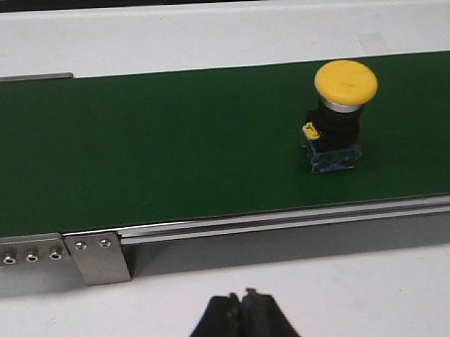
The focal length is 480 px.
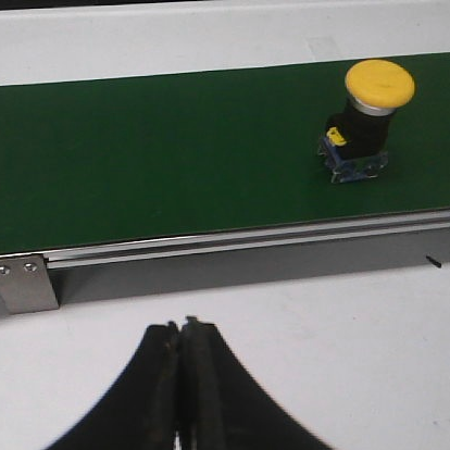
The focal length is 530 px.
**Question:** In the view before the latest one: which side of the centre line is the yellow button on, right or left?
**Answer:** right

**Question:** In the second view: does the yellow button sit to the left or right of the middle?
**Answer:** right

